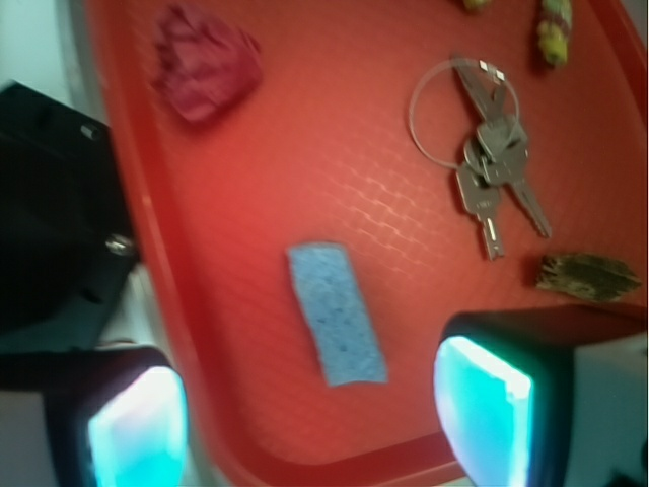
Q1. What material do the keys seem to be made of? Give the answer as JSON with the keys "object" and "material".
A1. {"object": "keys", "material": "metal"}

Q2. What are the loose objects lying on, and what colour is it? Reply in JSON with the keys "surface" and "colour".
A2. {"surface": "tray", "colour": "red"}

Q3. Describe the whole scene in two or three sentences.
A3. A red tray holds a blue sponge strip, a bunch of keys on a ring, a crumpled reddish-pink wad, a rough brownish piece and some yellowish items near the top edge. Two gripper fingertips with glowing cyan pads reach in from the bottom of the view. Dark equipment sits outside the tray on the left.

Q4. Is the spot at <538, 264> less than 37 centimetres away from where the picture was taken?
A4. yes

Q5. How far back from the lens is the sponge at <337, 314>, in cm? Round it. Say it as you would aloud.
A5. fifteen centimetres

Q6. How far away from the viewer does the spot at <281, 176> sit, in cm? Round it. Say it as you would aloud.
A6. seventeen centimetres

